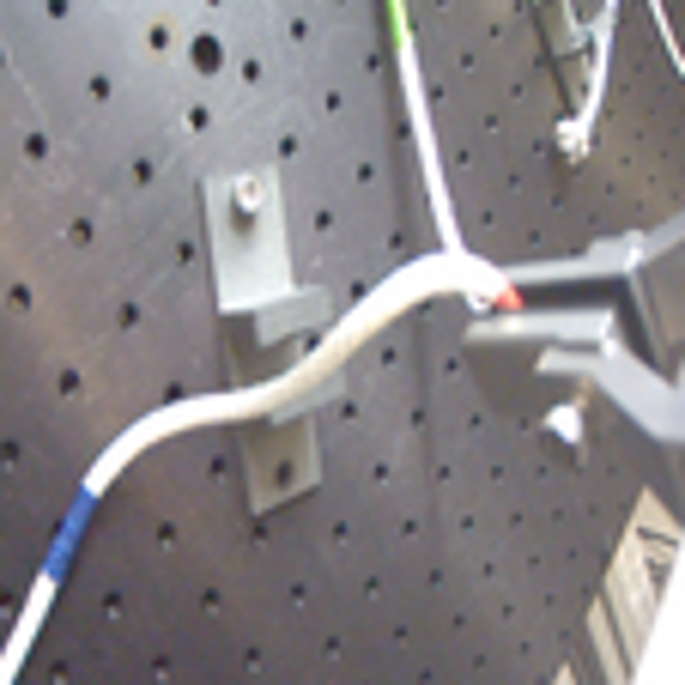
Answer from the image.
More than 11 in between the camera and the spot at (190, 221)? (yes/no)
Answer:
no
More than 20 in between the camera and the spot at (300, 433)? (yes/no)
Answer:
no
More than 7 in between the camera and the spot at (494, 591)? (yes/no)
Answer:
yes
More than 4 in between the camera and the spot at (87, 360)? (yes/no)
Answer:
yes
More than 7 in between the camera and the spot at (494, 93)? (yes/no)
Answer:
yes
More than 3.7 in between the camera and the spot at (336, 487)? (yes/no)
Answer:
yes
